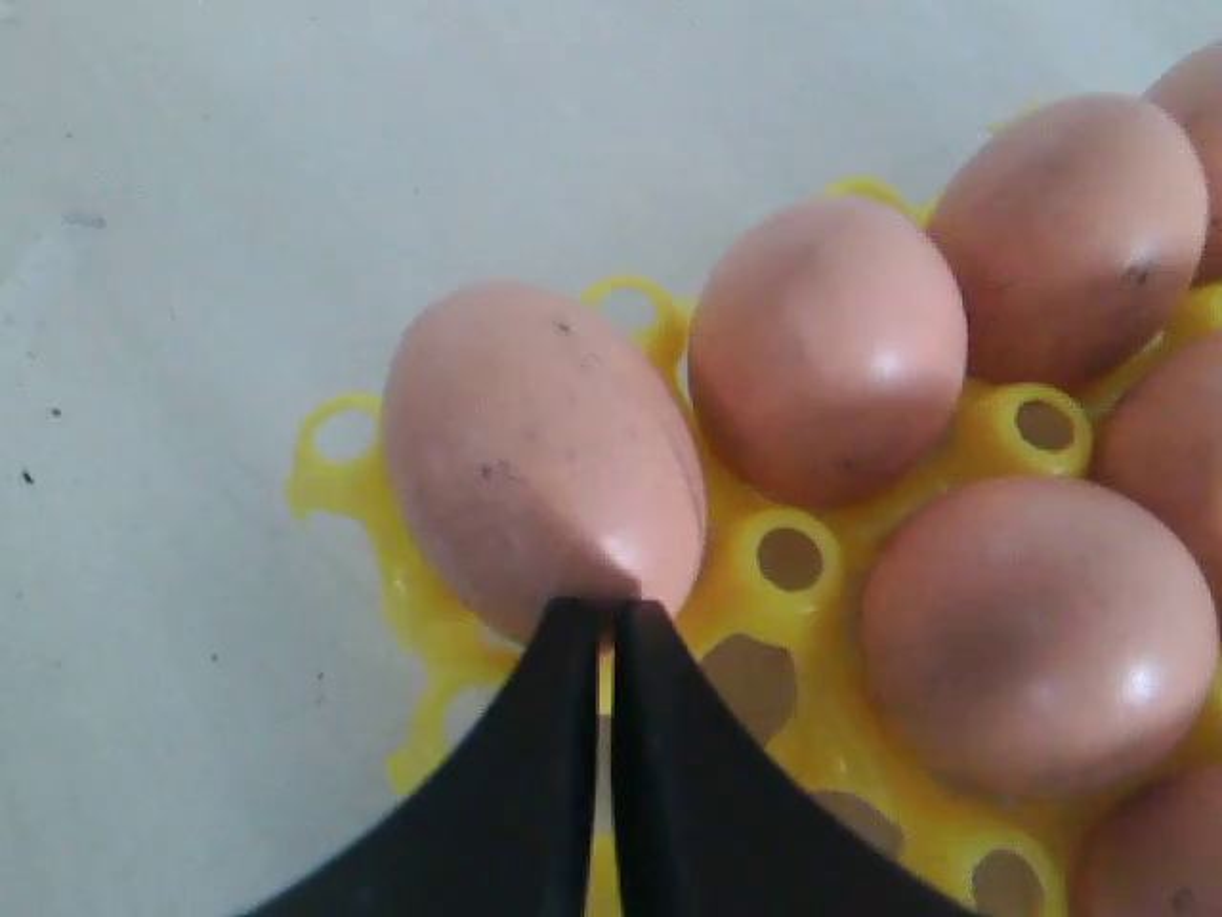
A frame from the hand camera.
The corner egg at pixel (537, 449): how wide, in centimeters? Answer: 4.2 centimeters
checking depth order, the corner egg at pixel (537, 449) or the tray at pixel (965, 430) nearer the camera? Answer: the corner egg
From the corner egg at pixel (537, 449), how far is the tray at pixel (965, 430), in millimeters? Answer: 73 millimeters
